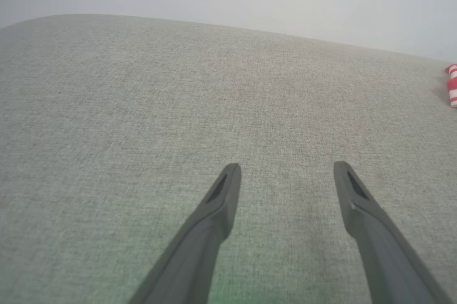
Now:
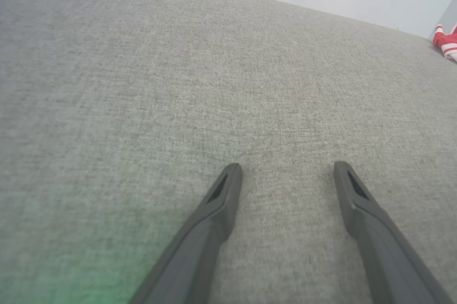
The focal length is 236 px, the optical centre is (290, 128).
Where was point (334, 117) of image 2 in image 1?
[383, 140]
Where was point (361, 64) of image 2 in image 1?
[402, 101]
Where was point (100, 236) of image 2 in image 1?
[260, 199]
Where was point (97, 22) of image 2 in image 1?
[225, 77]
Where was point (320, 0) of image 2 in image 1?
[362, 38]
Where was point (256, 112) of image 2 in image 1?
[331, 136]
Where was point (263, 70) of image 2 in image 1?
[332, 107]
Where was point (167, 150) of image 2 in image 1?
[285, 157]
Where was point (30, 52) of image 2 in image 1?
[194, 97]
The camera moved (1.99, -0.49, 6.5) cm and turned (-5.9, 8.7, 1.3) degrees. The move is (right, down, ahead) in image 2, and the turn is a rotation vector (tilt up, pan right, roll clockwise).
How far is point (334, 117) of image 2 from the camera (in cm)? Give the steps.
In image 1: (383, 140)
Lens distortion: small
Without the rotation = (383, 140) rotated by (5.9, -8.7, -1.3) degrees = (344, 114)
Parallax in x = 344 - 334 = 10 px
Pixels from centre = 344 - 290 = 54 px
Depth = (focal length × move right - pixels from centre × move ahead) / parallax = (236 × 1.99 - 54 × 6.5) / 10 = (469.64 - 351) / 10 = 118.64 / 10 = 11.9 cm
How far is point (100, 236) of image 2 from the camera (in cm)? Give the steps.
In image 1: (260, 199)
Lens distortion: too large to triangulate
Estimated depth ≈ 6.8 cm
